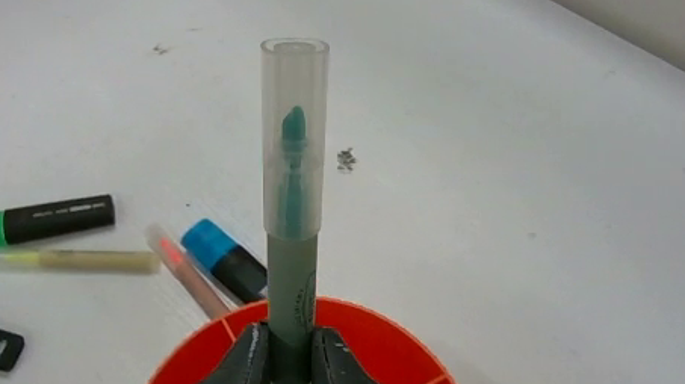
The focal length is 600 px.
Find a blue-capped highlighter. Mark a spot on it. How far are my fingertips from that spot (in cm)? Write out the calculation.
Where the fingertips would meet: pixel (289, 339), depth ~ 14.9 cm
Blue-capped highlighter: pixel (223, 257), depth ~ 38.1 cm
Forward = object depth - fingertip depth = 38.1 - 14.9 = 23.2 cm
Right of the fingertips ~ -4.3 cm
Down from the fingertips ~ -2.0 cm
Distance = sqrt(forward**2 + right**2 + down**2) = sqrt(23.2**2 + (-4.3)**2 + (-2.0)**2) = 23.7 cm
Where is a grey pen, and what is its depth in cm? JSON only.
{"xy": [292, 62], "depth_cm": 10.6}
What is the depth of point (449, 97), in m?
0.47
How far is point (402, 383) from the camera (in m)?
0.28
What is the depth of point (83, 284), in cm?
39.3
